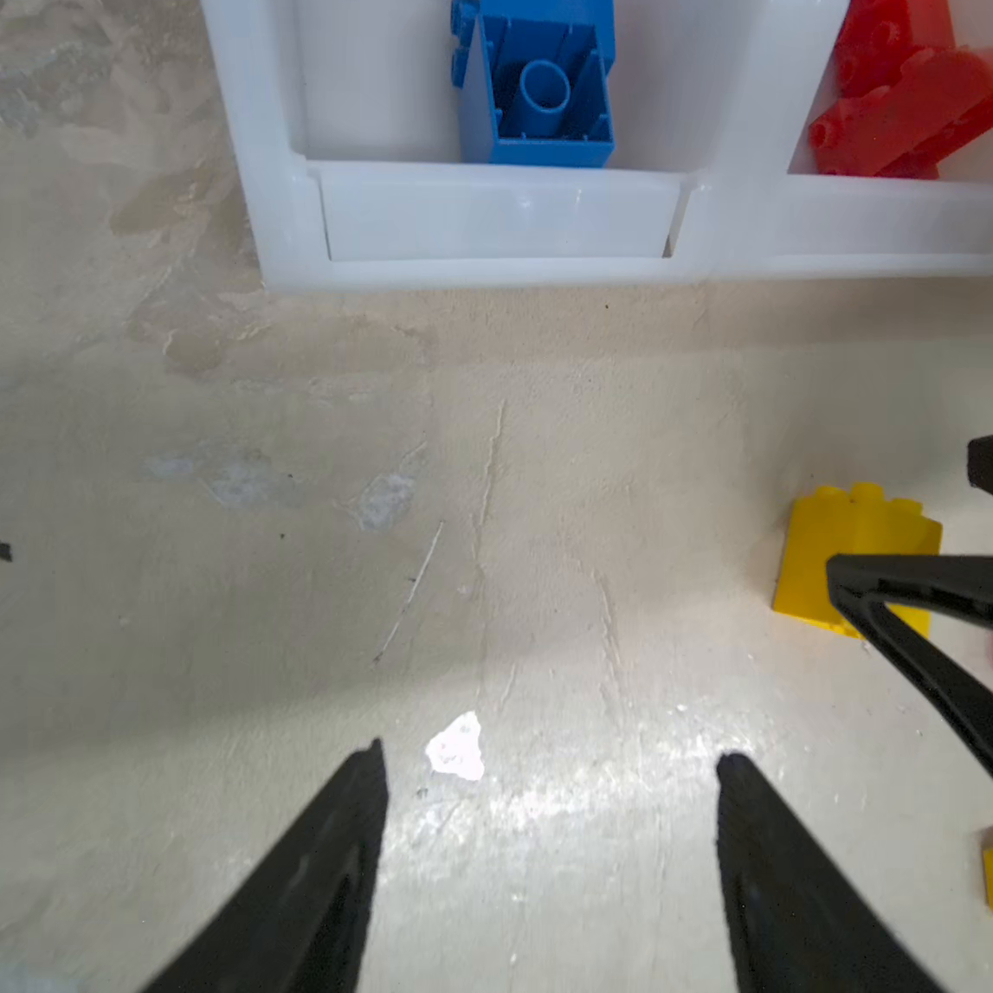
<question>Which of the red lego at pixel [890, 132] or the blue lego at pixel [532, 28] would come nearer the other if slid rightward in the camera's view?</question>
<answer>the blue lego</answer>
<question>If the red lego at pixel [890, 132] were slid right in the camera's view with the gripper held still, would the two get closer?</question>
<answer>no</answer>
